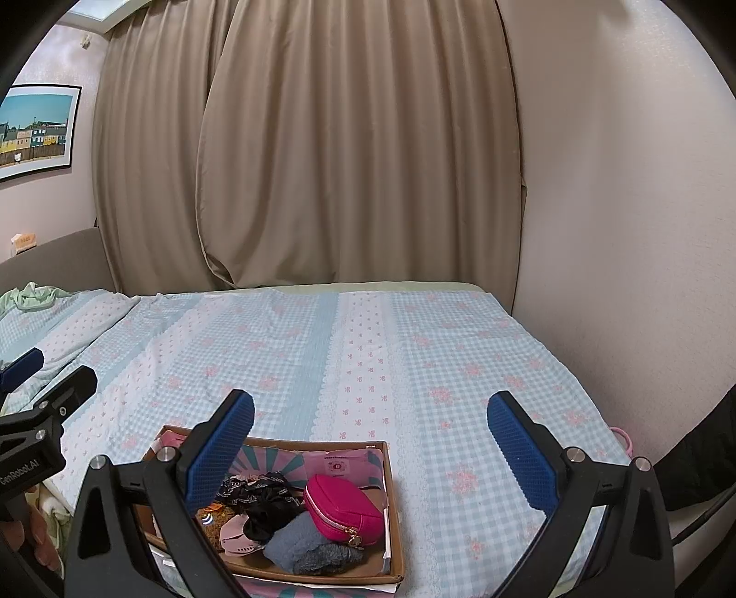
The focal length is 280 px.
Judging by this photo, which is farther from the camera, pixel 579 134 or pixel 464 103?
pixel 464 103

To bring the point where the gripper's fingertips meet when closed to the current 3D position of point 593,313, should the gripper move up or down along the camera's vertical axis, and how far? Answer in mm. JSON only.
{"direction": "up", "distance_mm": 41}

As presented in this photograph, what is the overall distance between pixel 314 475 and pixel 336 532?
98 mm

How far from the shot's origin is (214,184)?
909 mm

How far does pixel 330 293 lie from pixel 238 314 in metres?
0.330

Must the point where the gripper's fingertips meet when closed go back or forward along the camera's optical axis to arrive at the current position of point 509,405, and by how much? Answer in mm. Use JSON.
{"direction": "back", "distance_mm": 38}

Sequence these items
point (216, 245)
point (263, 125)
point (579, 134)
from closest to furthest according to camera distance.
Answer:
point (579, 134) < point (263, 125) < point (216, 245)

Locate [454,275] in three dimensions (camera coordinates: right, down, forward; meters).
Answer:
(0.383, -0.174, 1.205)

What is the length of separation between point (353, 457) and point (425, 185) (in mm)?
1043

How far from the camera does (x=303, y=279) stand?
1156 mm

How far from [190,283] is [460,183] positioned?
128.9 cm

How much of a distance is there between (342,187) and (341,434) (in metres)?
0.914

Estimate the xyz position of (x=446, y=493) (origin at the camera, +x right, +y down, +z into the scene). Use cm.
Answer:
(10.6, 24.2, 31.5)

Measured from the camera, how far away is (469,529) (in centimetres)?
25.8

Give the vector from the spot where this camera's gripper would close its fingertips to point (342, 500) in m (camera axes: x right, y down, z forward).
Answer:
(-0.027, 0.150, 0.109)

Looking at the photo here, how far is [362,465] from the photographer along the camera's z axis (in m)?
0.307

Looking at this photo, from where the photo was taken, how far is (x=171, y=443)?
0.295 meters

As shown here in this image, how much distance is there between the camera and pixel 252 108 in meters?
0.814

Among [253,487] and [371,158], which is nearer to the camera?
[253,487]

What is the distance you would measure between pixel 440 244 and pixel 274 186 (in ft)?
2.369

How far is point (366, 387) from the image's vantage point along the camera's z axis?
21.72 inches

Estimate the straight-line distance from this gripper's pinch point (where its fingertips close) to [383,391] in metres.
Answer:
0.424

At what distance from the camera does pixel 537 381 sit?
1.682ft

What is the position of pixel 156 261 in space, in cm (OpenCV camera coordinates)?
(-104.9, -26.5, 109.4)

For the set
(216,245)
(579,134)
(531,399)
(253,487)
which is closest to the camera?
(253,487)

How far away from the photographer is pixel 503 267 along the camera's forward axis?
3.515 feet

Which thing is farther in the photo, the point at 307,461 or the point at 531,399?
the point at 531,399
